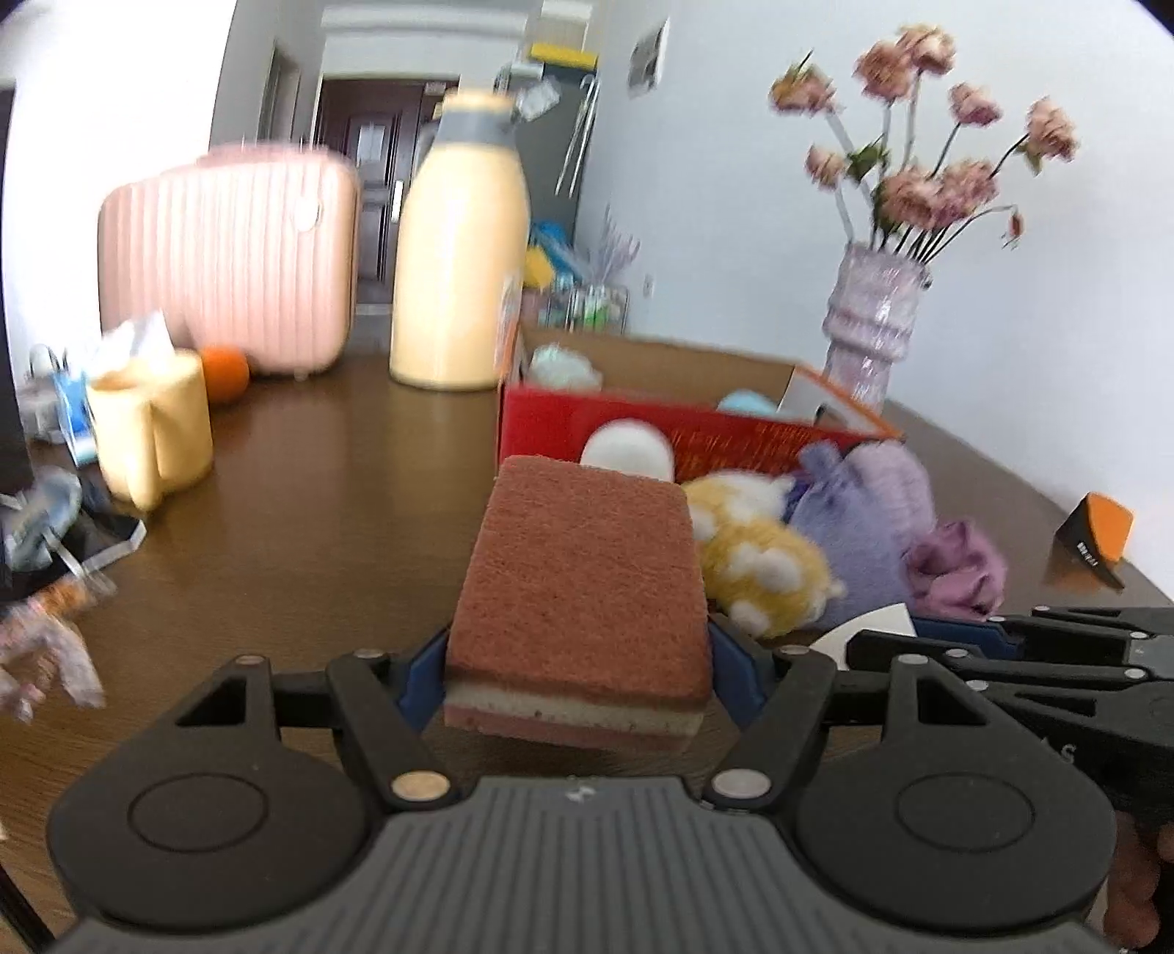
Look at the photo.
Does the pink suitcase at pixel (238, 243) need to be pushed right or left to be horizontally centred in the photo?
right

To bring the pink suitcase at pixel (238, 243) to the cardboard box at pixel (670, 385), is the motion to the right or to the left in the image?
right

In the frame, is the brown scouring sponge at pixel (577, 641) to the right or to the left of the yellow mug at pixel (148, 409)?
right

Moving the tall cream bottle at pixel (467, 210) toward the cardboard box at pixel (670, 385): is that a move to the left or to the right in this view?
right

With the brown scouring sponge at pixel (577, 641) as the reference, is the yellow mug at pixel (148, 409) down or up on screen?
up

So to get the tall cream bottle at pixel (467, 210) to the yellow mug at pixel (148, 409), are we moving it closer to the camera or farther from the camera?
closer

